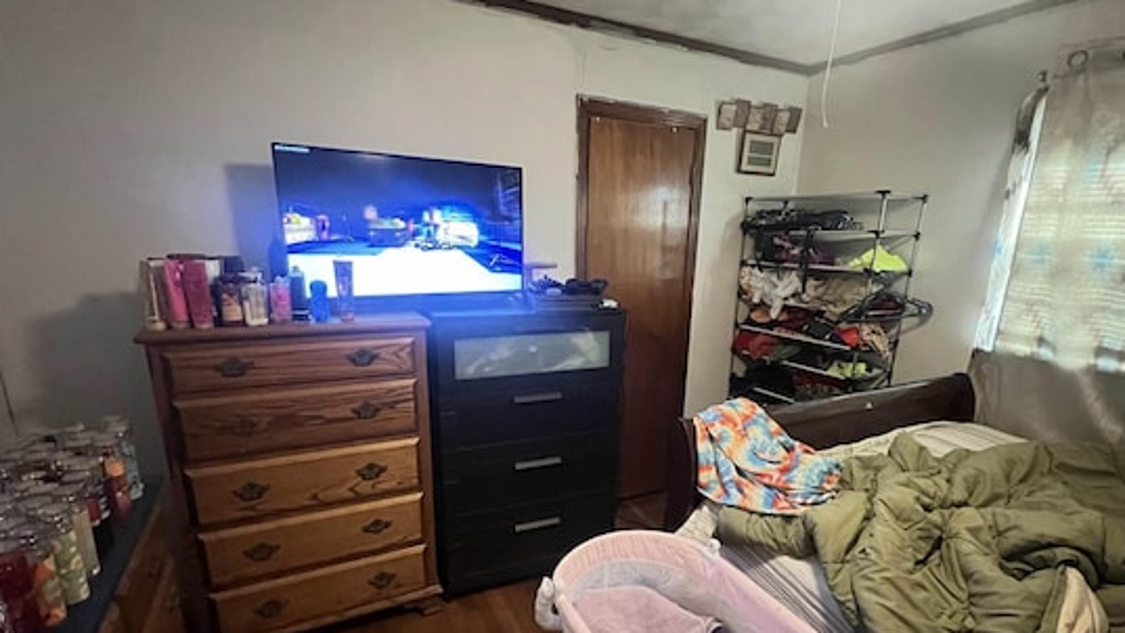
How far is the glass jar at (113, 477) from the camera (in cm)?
134.9
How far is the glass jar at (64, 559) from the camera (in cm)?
101.3
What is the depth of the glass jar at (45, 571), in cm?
94.8
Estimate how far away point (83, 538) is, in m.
1.097
